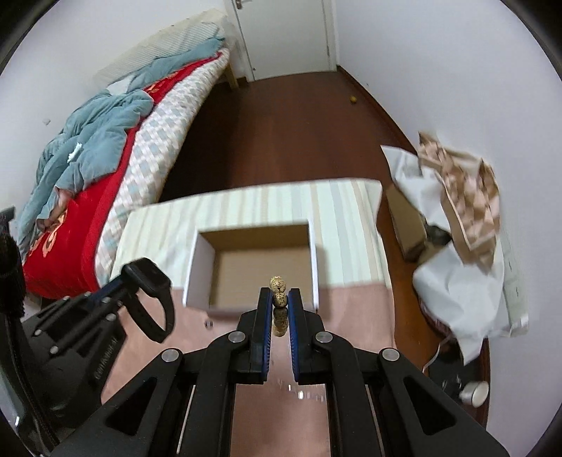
pixel (129,265)/pixel (269,148) closer to camera: Pixel (129,265)
nearer item, pixel (252,192) vs pixel (149,143): Pixel (252,192)
nearest pick (pixel (351,200), pixel (405,316)): Pixel (351,200)
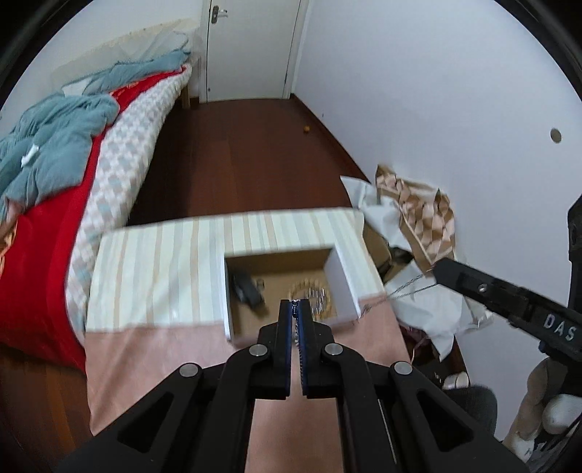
pixel (203,387)/pixel (132,370) closer to camera: Pixel (203,387)
nearer item, pixel (279,185) vs pixel (423,211): Pixel (423,211)
nearest pick (pixel (126,106), pixel (266,261)): Pixel (266,261)
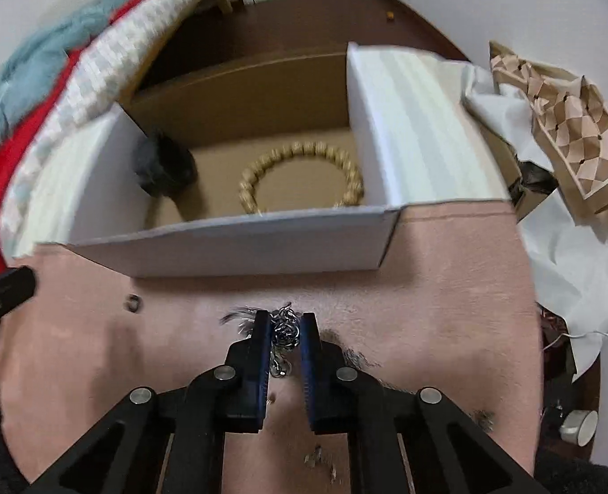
pixel (478,86)/pixel (495,321) closer to camera: Pixel (495,321)
nearer item, pixel (207,254) vs pixel (414,30): Pixel (207,254)
nearest pick (pixel (146,233), pixel (290,386)): Pixel (146,233)
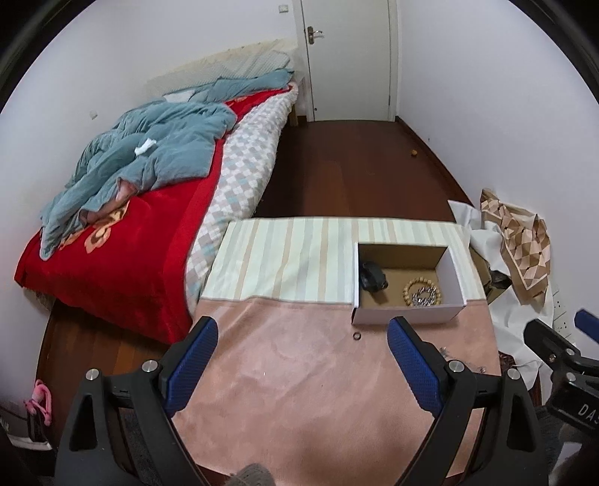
pixel (176,397)/pixel (489,169) closer to camera: Pixel (176,397)
nearer item, pixel (386,381) vs pixel (268,285): Pixel (386,381)
nearest pick (pixel (300,58), pixel (415,323)): Pixel (415,323)
